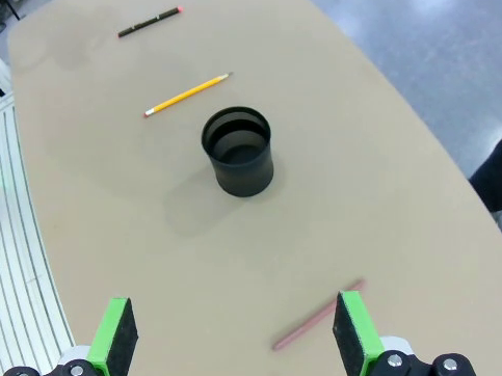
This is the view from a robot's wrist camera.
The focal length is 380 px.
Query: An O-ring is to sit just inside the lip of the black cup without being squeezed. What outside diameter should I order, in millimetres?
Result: 75
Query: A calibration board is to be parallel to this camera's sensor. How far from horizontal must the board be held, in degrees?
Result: 23
